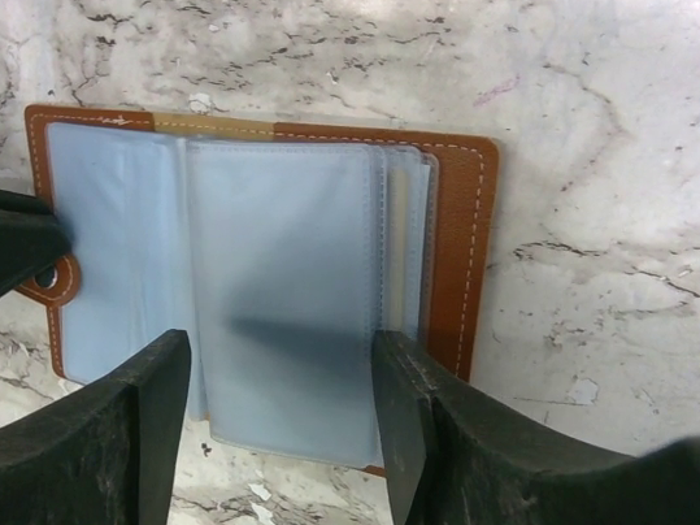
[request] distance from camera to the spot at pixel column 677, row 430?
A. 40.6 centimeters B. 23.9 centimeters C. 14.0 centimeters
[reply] C
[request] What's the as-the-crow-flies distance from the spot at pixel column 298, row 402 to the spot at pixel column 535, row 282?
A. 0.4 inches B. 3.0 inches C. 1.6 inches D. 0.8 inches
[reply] B
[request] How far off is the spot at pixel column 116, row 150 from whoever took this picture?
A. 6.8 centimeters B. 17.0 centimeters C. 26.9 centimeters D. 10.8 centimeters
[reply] B
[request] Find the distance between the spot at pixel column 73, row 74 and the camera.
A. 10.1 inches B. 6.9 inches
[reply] B
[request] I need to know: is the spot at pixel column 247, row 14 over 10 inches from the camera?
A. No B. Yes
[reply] A
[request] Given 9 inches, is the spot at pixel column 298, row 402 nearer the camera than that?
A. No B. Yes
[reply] B
